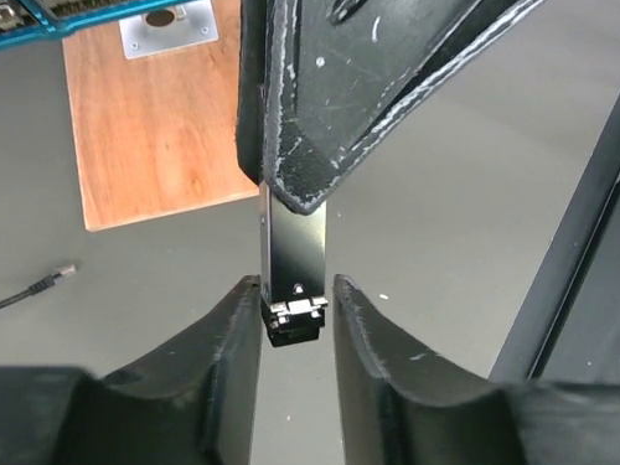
**Question:** What depth would a depth sensor at the camera report for the spot at [528, 57] (m)? Just the number.
**Answer:** 0.520

**Question:** Which is more close to camera, the spot at [442, 321] or the spot at [277, 76]?
**Answer:** spot at [277, 76]

**Question:** Depth of the spot at [215, 86] from the viewer (m)? Just the number.
**Answer:** 0.492

**Question:** Depth reading at the spot at [337, 15] (m)? Just the number.
**Answer:** 0.087

**Question:** What is the distance between the camera and the spot at [301, 170] (m)? Just the number.
**Answer:** 0.094

**Question:** What is the Euclidean distance between the spot at [215, 86] and the spot at [337, 15] (m)? Just the number.
**Answer:** 0.432

